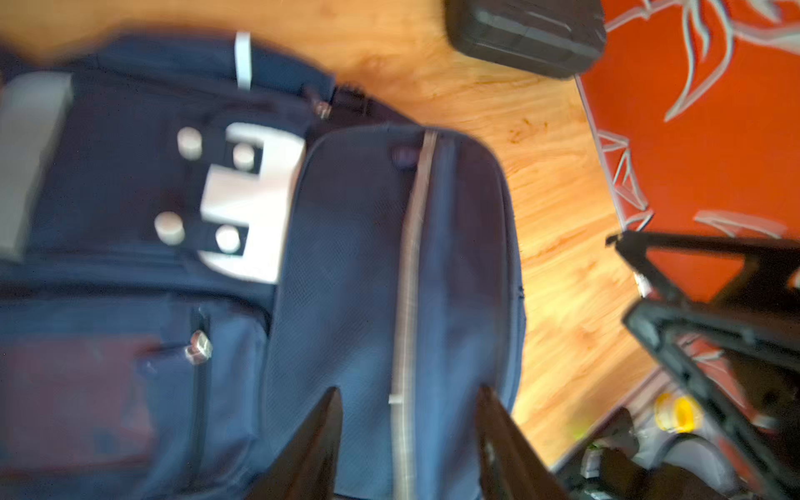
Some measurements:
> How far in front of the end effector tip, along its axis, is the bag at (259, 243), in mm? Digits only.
123
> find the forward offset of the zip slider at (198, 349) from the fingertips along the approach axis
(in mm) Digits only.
79
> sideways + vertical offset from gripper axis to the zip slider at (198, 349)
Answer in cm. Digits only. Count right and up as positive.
[-13.9, -5.9]
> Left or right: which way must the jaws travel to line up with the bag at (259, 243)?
left
